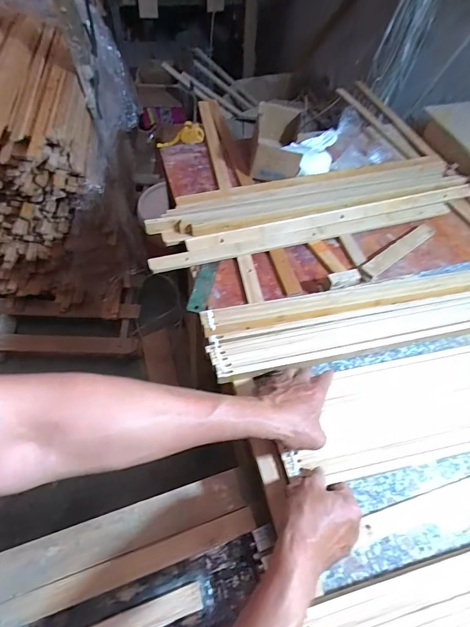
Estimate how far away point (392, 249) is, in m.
0.720
